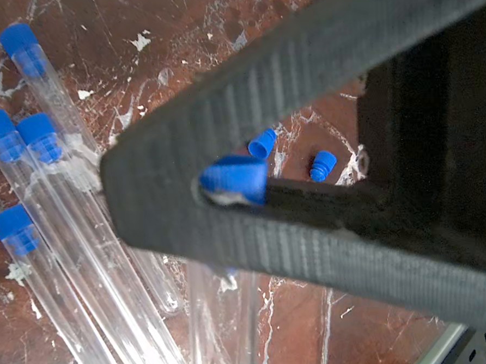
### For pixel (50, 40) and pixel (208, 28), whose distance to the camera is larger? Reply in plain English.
Pixel (208, 28) is the more distant one.

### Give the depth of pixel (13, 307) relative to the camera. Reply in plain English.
The depth is 0.167 m.

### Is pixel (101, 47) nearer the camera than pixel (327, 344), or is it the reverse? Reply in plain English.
Pixel (101, 47) is nearer the lens.

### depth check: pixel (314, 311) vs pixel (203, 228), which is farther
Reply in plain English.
Pixel (314, 311) is further.

